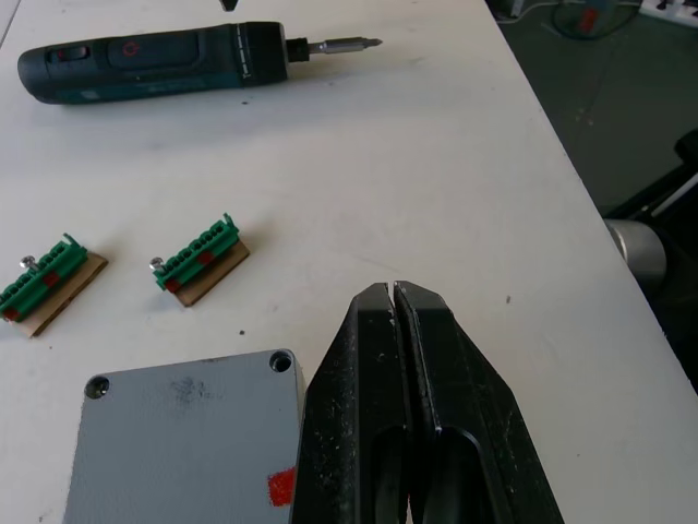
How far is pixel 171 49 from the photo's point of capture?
27.2 centimetres

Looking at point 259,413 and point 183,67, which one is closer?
point 259,413

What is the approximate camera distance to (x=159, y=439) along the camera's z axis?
13.3cm

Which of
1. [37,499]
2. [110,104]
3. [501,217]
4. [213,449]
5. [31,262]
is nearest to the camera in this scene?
[213,449]

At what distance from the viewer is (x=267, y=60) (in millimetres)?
283

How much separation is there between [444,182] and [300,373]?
0.508ft

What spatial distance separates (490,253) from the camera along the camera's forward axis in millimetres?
232

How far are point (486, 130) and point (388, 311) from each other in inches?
9.40

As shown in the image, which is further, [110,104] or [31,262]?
[110,104]

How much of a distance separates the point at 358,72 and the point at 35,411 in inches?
11.01

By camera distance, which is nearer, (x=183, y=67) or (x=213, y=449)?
(x=213, y=449)

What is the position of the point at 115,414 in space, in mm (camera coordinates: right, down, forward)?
(-75, 49, 137)

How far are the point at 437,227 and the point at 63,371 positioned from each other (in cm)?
20.3

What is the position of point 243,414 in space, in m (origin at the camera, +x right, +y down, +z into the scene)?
(-0.034, 0.049, 0.136)

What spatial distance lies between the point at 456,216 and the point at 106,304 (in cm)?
19.4

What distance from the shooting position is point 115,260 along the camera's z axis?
23.5cm

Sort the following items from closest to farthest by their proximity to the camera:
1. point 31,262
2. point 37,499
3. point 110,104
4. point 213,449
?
1. point 213,449
2. point 37,499
3. point 31,262
4. point 110,104

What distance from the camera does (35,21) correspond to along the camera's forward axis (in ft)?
1.133

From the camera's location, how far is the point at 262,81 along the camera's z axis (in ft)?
0.964

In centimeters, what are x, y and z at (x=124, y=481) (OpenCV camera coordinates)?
(-6.7, 6.6, 12.7)

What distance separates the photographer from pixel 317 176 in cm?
26.3

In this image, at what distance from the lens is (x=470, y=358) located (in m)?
0.071

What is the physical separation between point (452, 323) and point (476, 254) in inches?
6.49
